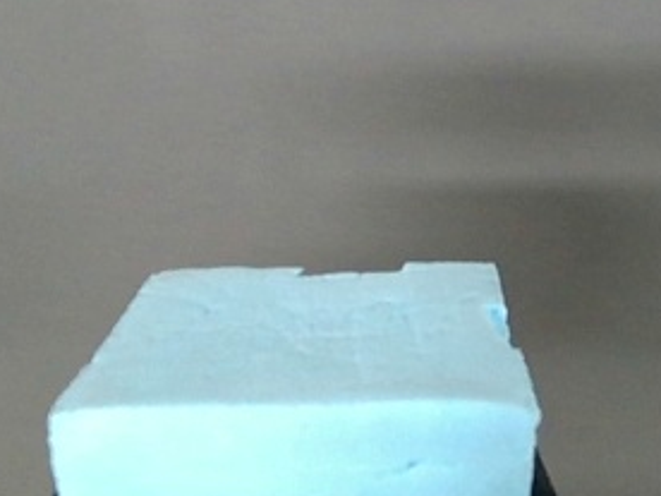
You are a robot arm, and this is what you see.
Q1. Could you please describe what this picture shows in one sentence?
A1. A pale blue, foam-like block with notched edges sits at the bottom of the view, in front of a blurry, plain grey-brown surface.

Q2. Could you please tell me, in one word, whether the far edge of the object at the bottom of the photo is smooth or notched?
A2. Notched

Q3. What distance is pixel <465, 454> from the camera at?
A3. 4.5 inches.

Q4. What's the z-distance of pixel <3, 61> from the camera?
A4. 14.7 inches.

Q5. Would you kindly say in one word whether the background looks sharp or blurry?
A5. Blurry

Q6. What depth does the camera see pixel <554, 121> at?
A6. 14.3 inches.

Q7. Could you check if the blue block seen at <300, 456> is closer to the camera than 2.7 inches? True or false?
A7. False.

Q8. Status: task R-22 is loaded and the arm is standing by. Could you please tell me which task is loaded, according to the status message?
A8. Task R-22

